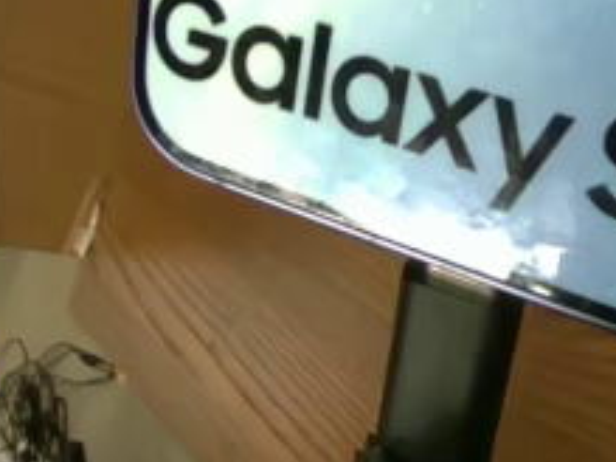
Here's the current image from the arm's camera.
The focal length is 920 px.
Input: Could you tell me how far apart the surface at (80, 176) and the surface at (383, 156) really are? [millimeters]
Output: Approx. 821 millimeters.
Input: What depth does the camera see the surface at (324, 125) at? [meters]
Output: Approx. 0.08 meters.
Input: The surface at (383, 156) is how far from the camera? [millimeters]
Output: Approx. 76 millimeters.
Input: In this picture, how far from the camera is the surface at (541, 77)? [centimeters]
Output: Approx. 7 centimeters.
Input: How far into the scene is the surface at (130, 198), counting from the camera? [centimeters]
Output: Approx. 85 centimeters.
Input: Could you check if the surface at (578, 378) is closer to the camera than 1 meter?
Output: Yep.
